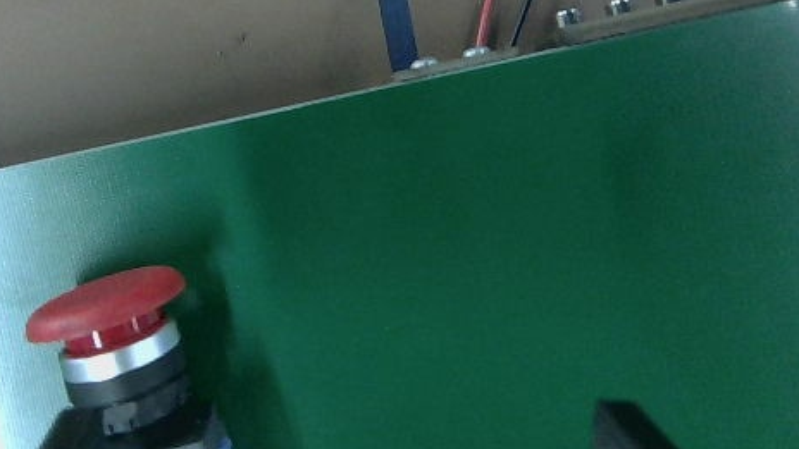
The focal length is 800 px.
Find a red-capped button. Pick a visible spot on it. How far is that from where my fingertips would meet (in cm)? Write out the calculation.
Where the fingertips would meet: at (343, 422), depth ≈ 16.0 cm
Red-capped button: at (114, 310), depth ≈ 19.5 cm
Ahead = object depth - fingertip depth = 19.5 - 16.0 = 3.5 cm
Right of the fingertips ≈ -5.3 cm
Down from the fingertips ≈ -1.5 cm
Distance = √(ahead² + right² + down²) = √(3.5² + (-5.3)² + (-1.5)²) = 6.5 cm
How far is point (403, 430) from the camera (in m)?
0.21
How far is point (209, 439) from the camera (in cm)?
19.5
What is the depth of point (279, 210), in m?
0.21
